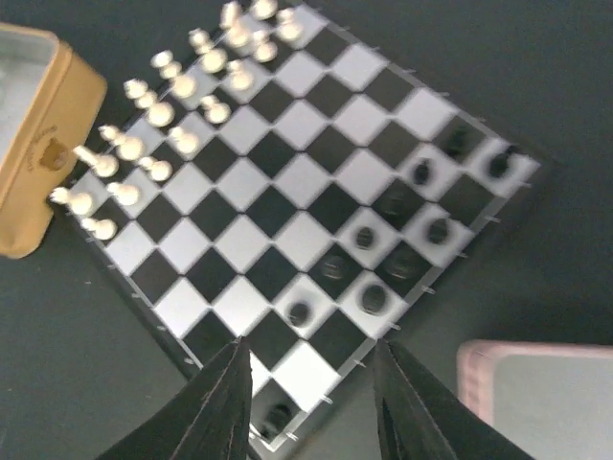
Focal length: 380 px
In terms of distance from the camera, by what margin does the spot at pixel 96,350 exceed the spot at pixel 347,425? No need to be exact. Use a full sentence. The difference in camera distance, the spot at pixel 96,350 minus the spot at pixel 347,425, is 4 cm.
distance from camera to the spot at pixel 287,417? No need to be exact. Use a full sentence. The spot at pixel 287,417 is at a depth of 24 cm.
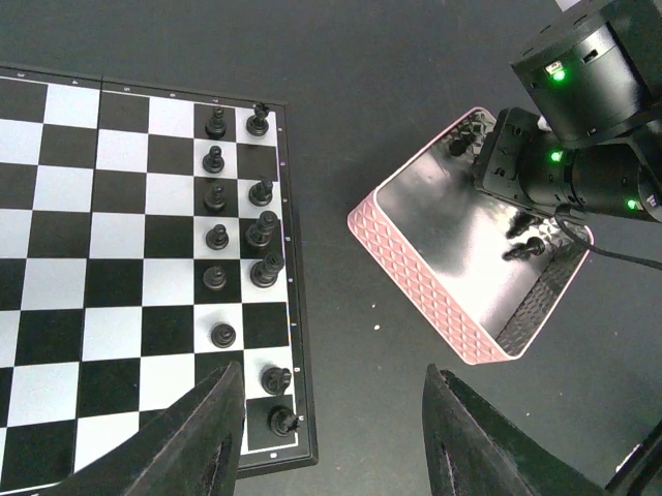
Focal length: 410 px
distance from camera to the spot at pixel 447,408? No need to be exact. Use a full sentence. The spot at pixel 447,408 is at a depth of 7 cm.
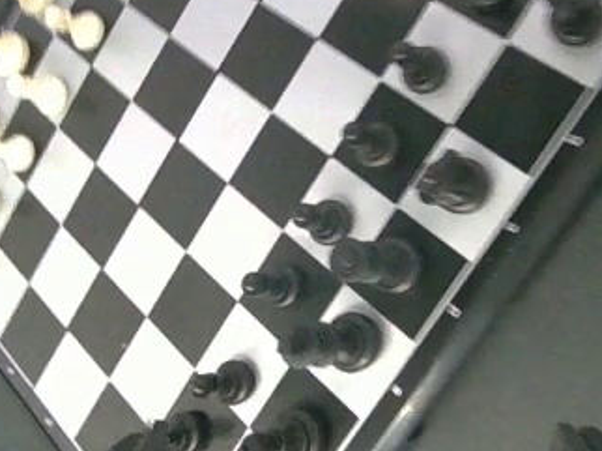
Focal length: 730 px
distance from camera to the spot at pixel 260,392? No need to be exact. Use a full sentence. The spot at pixel 260,392 is at a depth of 26 cm.
